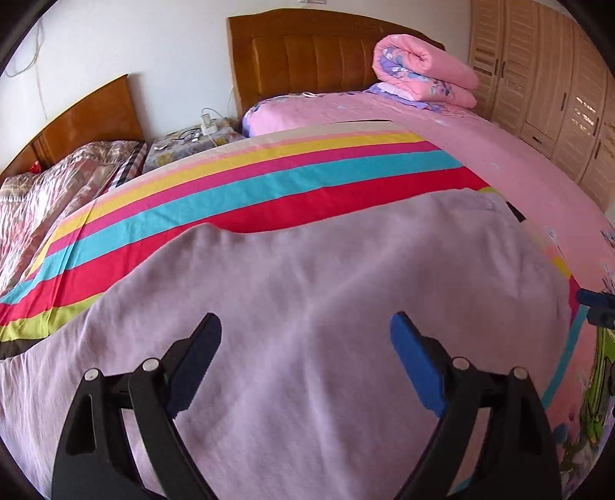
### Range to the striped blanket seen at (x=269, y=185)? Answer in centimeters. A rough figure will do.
Approx. 29 cm.

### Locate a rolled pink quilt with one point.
(x=422, y=73)

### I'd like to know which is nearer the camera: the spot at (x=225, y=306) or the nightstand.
The spot at (x=225, y=306).

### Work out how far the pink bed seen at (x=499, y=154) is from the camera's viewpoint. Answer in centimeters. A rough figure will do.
Approx. 68 cm.

